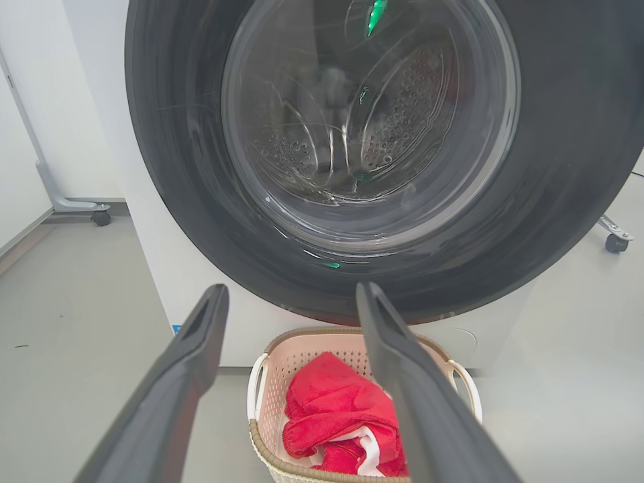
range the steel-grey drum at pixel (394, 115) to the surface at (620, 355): 0.692 metres
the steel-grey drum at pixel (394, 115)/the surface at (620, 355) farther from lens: The surface at (620, 355)
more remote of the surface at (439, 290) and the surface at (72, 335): The surface at (72, 335)
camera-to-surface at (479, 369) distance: 0.630 metres
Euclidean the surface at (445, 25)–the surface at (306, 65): 0.143 metres
